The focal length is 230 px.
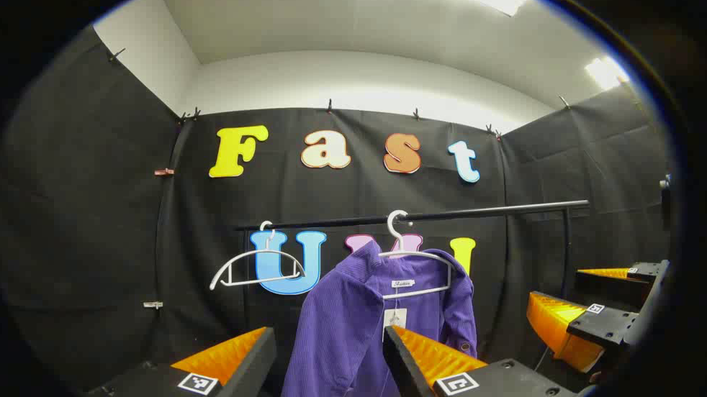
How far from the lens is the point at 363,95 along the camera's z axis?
1568 millimetres

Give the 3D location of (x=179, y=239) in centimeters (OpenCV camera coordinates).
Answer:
(-80.9, 19.8, 83.4)

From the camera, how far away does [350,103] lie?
4.276ft

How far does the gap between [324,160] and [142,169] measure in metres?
0.908

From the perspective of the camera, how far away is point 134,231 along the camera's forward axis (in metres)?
0.641

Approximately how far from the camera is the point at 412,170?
3.764ft

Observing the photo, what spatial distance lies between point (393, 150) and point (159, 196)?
4.018 feet

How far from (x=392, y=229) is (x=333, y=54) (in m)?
2.035

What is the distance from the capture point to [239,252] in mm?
880

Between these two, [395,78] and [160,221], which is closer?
[160,221]

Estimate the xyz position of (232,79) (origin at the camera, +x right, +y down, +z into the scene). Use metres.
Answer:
(-0.975, -1.203, 1.525)

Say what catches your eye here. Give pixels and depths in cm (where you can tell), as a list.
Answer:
- white hanger (407,252)
- empty hanger (255,262)
- black rail (417,216): 45.4 cm

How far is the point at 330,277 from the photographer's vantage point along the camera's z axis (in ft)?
1.248

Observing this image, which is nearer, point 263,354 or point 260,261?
point 263,354

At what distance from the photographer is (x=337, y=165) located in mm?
1104

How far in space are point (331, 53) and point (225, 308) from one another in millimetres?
2307

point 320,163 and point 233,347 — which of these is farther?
point 320,163

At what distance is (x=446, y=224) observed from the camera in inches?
39.94
